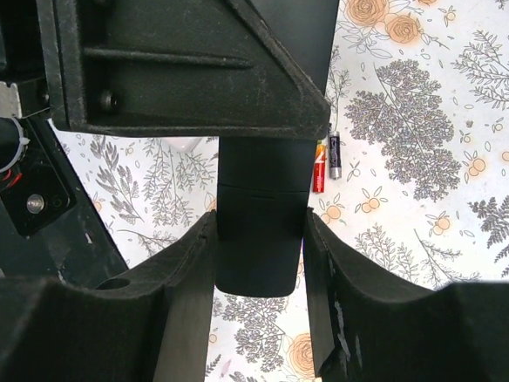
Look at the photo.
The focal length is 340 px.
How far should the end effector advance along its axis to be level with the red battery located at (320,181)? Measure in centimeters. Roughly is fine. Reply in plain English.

The approach depth from the fingertips to the red battery located at (320,181) is about 11 centimeters.

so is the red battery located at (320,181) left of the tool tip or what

no

